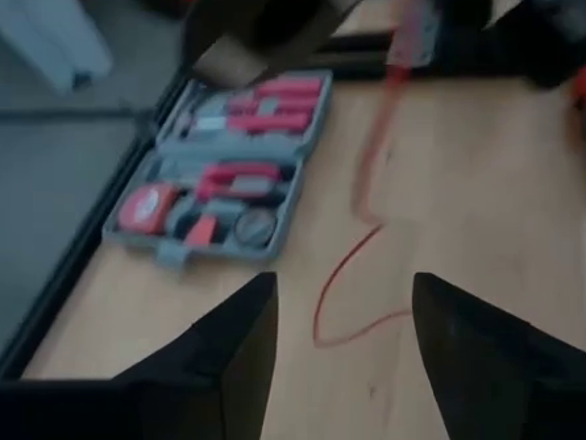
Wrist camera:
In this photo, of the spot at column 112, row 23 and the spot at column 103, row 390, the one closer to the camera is the spot at column 103, row 390.
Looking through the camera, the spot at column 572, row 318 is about 29.9 centimetres away.
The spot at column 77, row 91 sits 236.8 centimetres from the camera.
